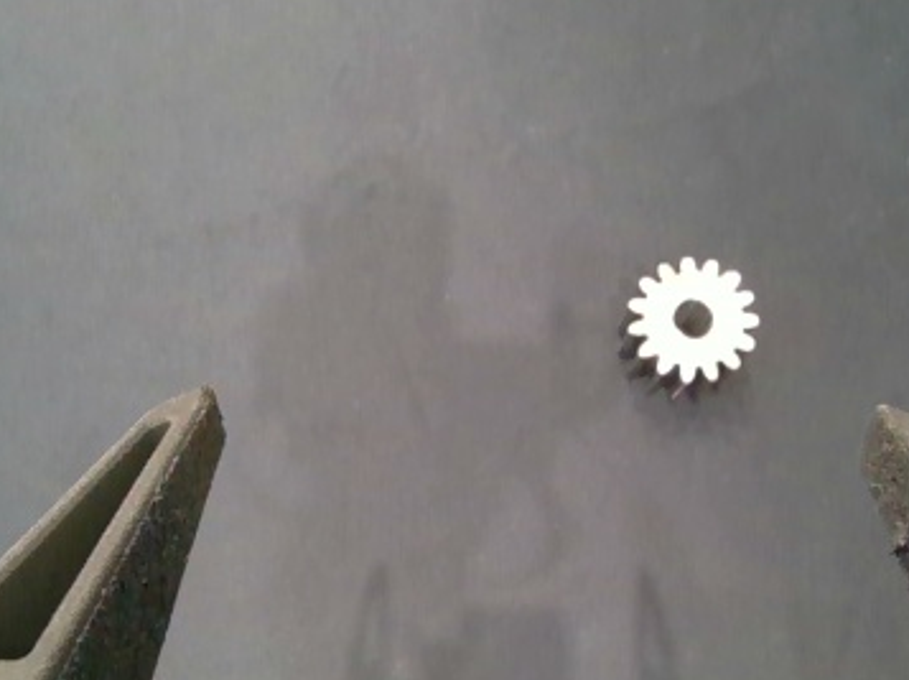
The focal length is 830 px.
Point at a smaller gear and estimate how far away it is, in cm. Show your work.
Location: (686, 332)
Edge pixels: (636, 298), (741, 356)
Size in pixels = sqrt((741 - 636)^2 + (356 - 298)^2) = 120 px
Actual size: about 4.6 cm
Distance from the camera = focal length * actual size / size in pixels = 830 * 4.6 / 120 = 31.8 cm
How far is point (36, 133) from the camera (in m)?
0.371
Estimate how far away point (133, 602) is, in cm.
9.2
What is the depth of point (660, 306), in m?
0.324
